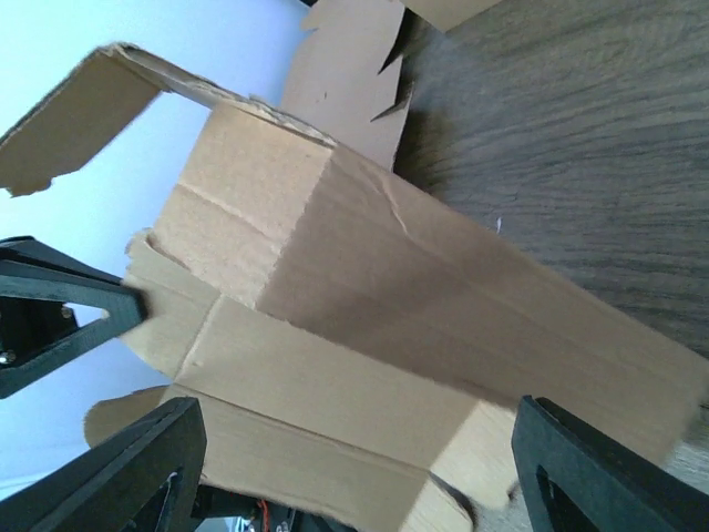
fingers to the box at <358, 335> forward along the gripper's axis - 0.033 m
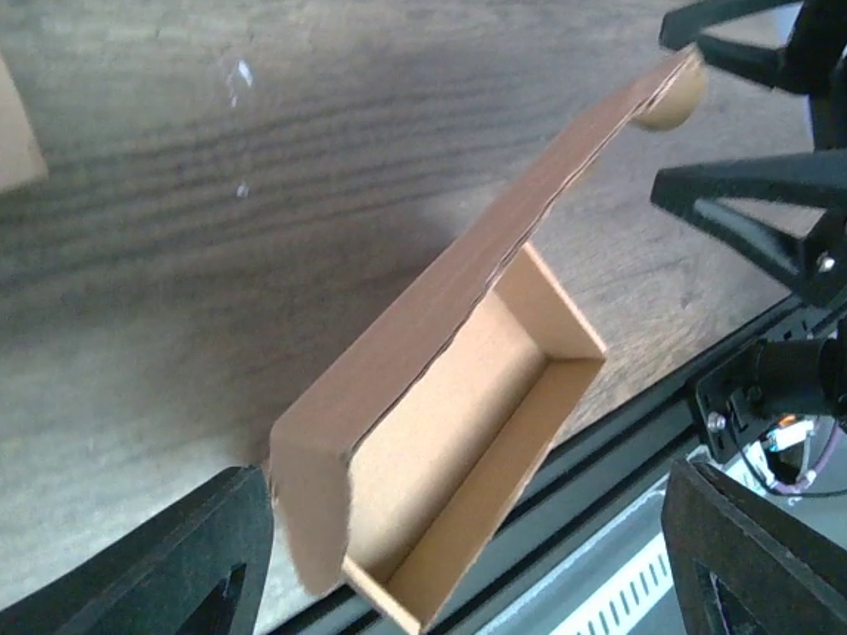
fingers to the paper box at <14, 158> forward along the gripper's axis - 0.141 m
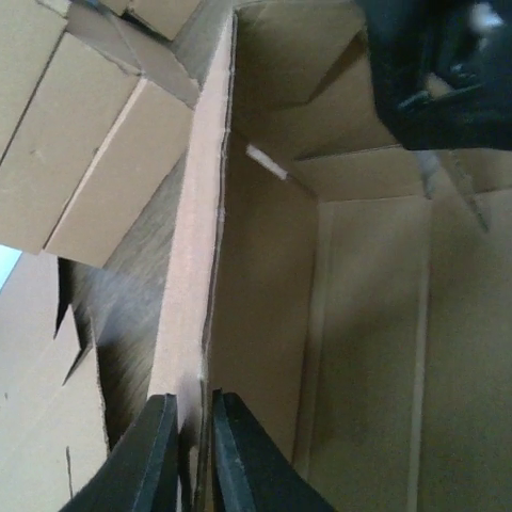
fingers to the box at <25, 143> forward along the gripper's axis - 0.246 m
